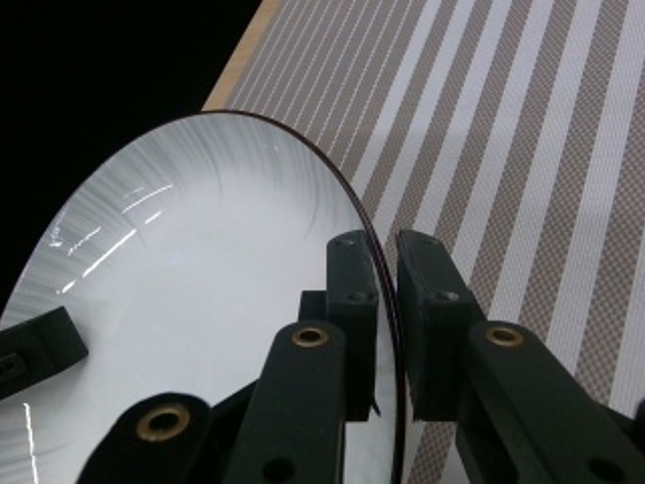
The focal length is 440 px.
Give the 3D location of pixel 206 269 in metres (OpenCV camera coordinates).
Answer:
(-0.044, 0.010, 0.170)

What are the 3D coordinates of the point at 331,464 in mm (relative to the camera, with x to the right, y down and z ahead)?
(1, 24, 47)

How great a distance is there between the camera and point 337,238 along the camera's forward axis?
98 millimetres

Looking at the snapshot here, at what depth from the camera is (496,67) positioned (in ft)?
0.72

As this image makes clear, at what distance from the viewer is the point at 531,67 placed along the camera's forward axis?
0.21m

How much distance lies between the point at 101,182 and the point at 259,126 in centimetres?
7.7

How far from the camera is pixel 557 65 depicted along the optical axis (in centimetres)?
20.0

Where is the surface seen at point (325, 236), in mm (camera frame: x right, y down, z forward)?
(1, -2, 130)

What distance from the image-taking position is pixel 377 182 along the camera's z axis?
22.9cm

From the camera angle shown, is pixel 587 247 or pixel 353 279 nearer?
pixel 353 279

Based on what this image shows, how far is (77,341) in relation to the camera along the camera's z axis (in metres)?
0.18

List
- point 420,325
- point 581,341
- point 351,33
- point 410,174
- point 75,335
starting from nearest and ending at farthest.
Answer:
point 420,325
point 581,341
point 75,335
point 410,174
point 351,33

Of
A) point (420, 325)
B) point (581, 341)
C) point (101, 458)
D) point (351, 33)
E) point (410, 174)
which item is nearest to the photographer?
point (101, 458)

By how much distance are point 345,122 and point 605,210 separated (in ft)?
0.49

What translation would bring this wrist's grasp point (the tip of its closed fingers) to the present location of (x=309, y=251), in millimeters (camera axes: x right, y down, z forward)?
(-19, -4, 25)

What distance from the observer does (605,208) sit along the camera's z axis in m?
0.16

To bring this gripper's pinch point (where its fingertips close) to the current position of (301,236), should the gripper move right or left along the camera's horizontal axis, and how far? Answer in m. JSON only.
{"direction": "left", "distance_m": 0.021}

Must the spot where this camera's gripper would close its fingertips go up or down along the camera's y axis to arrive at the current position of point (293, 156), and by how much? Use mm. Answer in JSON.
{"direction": "up", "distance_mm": 33}

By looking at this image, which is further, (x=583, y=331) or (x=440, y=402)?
(x=583, y=331)

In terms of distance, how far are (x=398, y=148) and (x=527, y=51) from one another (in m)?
0.08

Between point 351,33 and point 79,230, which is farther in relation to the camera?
point 351,33

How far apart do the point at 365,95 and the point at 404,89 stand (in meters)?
0.03

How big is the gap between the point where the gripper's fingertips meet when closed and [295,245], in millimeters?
39

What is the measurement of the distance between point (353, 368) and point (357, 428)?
0.03 m

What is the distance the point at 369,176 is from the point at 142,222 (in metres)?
0.11

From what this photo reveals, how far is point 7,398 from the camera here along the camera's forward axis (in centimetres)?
17.8

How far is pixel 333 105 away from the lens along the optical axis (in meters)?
0.27
